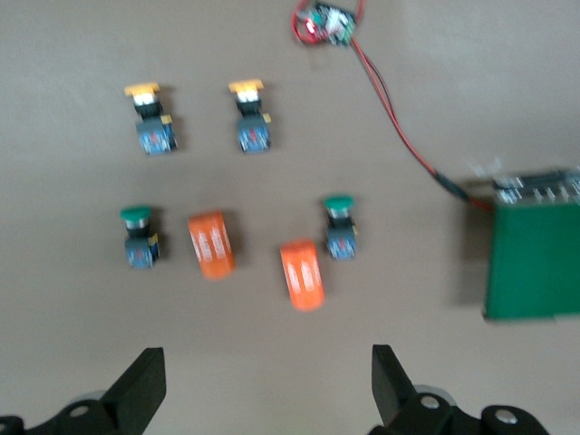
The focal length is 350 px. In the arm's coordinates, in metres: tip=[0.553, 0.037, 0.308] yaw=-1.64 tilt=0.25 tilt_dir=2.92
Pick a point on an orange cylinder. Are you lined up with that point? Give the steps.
Orange cylinder: pixel (208, 233)
Where the gripper would land: (293, 189)
Offset right in the image ≈ -0.106 m
Offset up in the image ≈ -0.045 m
Image right, in the arm's axes = (cos(yaw), sin(yaw)) = (cos(-1.64), sin(-1.64)) = (-0.069, -0.998)
Image up, in the arm's axes = (-sin(yaw), cos(yaw)) = (0.998, -0.069)
Move = offset right × image right + offset up × image up = -0.106 × (-0.069, -0.998) + (-0.045) × (0.998, -0.069) = (-0.038, 0.109) m
Goal = tip + move = (0.553, 0.037) + (-0.038, 0.109) = (0.515, 0.146) m
Length of the move = √((-0.038)² + 0.109²) = 0.115 m
Lined up (within 0.02 m)? 0.115 ≥ 0.02, so no
